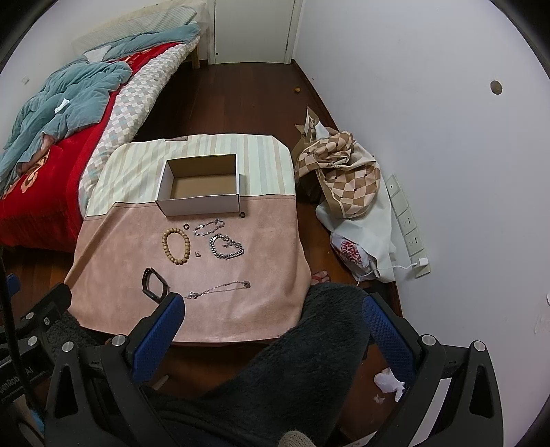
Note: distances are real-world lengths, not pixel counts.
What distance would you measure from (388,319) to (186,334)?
1.258 ft

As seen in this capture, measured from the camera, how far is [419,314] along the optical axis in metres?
0.660

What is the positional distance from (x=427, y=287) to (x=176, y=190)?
89.7cm

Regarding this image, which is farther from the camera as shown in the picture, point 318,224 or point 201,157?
point 318,224

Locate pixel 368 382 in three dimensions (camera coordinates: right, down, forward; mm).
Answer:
(466, 728, 776)

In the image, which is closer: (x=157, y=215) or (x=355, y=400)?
(x=157, y=215)

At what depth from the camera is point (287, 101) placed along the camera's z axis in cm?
145.4

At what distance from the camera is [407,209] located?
73.5cm

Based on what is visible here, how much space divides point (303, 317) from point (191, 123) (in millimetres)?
1400

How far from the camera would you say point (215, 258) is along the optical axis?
426 mm

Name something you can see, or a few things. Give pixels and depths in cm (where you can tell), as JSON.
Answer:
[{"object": "checkered bag", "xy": [340, 175], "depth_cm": 88.9}, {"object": "black band", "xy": [154, 280]}, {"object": "thin necklace", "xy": [220, 289]}, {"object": "chunky silver chain bracelet", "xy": [226, 246]}, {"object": "thin silver bracelet", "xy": [208, 227]}, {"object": "wooden bead bracelet", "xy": [176, 246]}]

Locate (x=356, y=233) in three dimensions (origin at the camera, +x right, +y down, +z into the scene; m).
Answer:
(0.328, 0.001, 0.795)

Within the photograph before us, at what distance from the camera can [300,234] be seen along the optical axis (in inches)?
37.76

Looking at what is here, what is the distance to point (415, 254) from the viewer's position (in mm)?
702

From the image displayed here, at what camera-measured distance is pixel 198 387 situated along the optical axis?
652mm

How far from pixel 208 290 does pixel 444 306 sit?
2.502 feet

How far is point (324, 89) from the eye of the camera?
51.33 inches

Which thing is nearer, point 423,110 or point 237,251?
point 237,251
